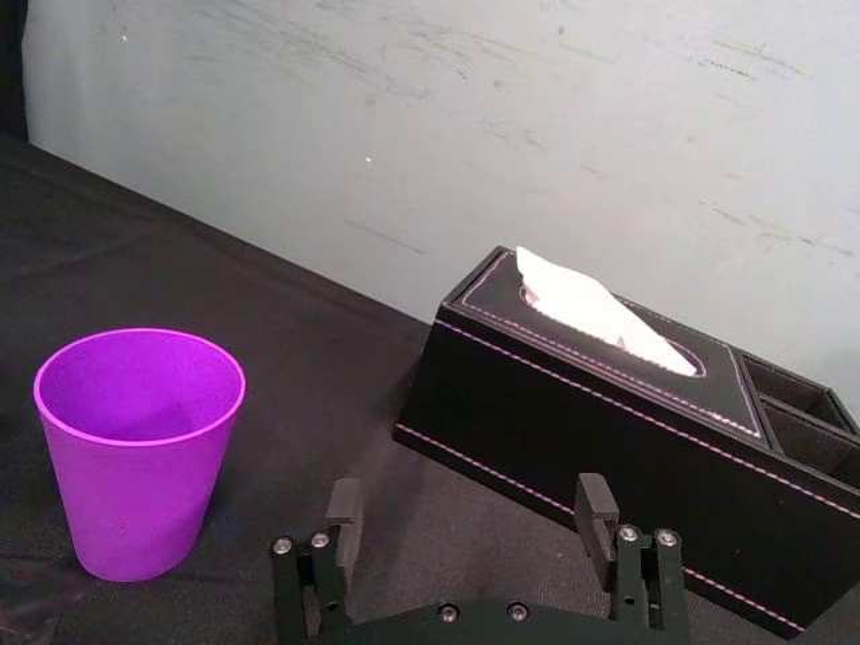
Depth comparison between the purple cup and the tissue box: which is farther?
Answer:
tissue box
Measure the purple cup for me, longest side. Give it in cm. Digits only.
Answer:
9.3
